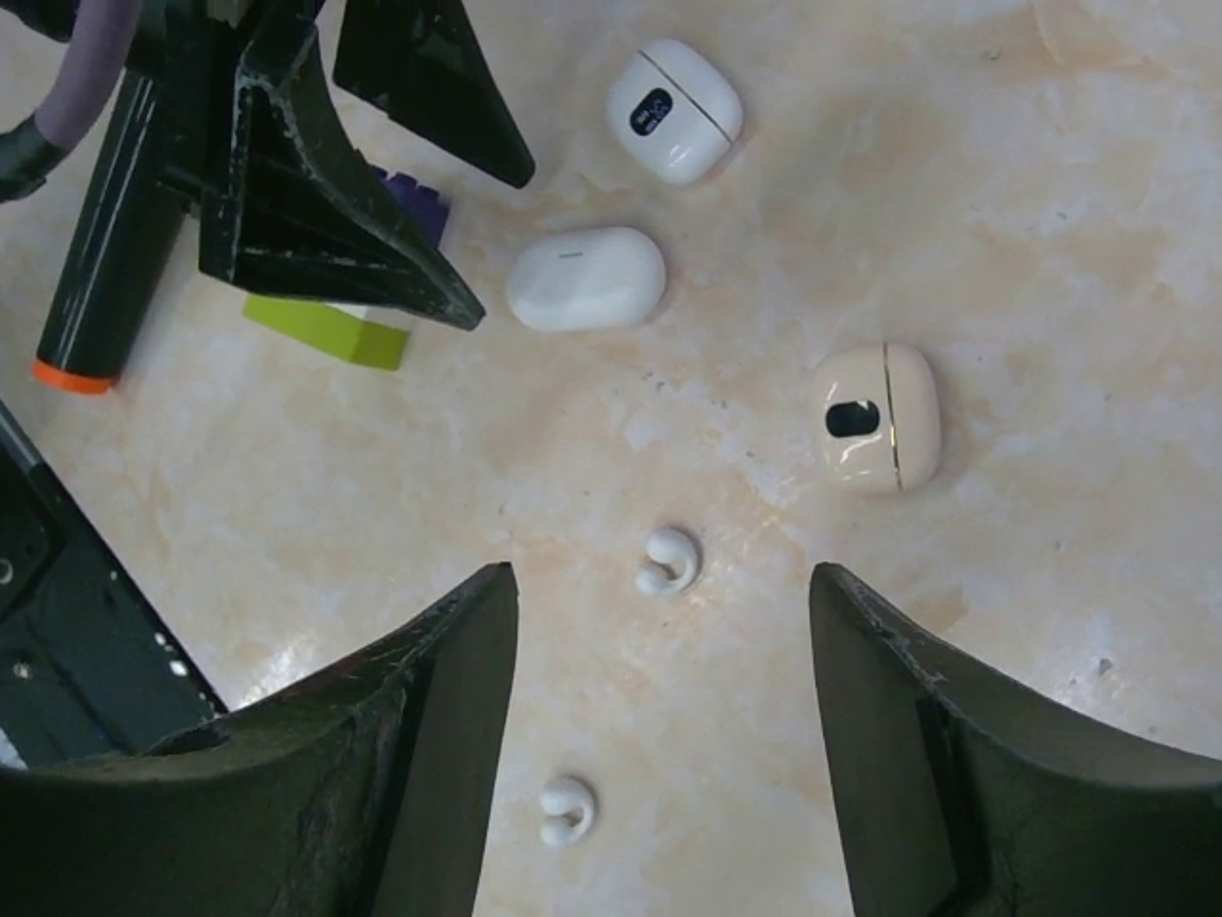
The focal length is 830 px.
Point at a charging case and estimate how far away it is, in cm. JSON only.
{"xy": [671, 100], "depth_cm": 31.3}
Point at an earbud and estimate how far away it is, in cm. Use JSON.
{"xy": [671, 568], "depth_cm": 33.1}
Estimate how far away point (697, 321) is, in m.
0.333
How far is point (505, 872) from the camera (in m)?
0.353
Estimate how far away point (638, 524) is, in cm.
33.9
